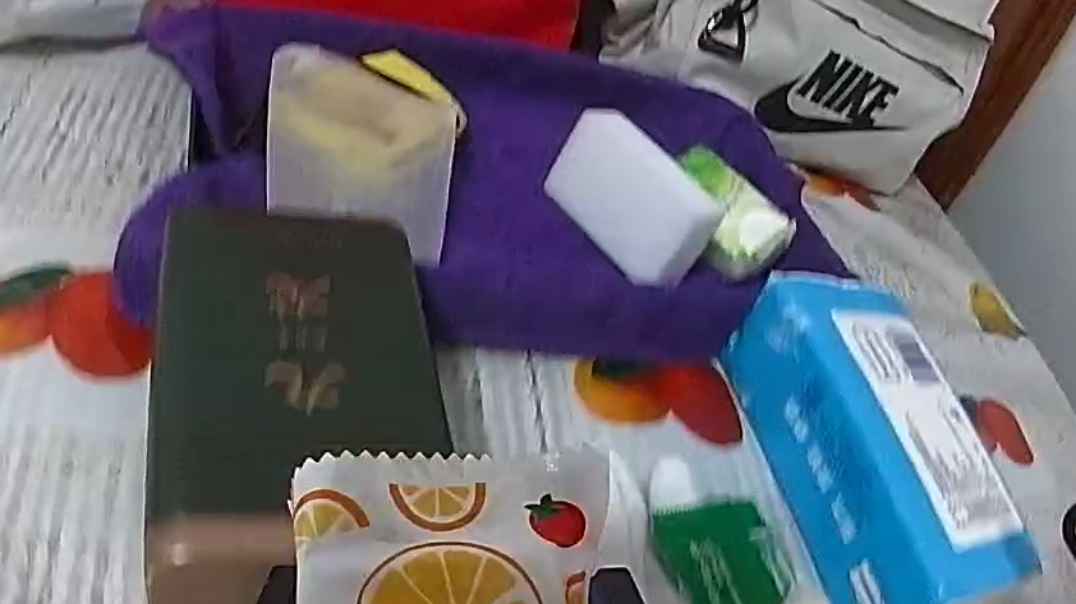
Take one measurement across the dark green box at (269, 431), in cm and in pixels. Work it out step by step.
Actual size: about 7.6 cm
Endpoints: (148, 427), (451, 438)
Size in the image = sqrt((451 - 148)^2 + (438 - 427)^2) = 303 px
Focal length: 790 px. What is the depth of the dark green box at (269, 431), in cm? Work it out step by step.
Distance = focal length * actual size / size in the image = 790 * 7.6 / 303 = 19.8 cm
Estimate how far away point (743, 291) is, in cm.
32.9
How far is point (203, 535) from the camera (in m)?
0.165
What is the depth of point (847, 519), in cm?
27.4
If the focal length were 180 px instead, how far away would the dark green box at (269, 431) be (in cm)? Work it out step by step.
Distance = focal length * actual size / size in the image = 180 * 7.6 / 303 = 4.5 cm
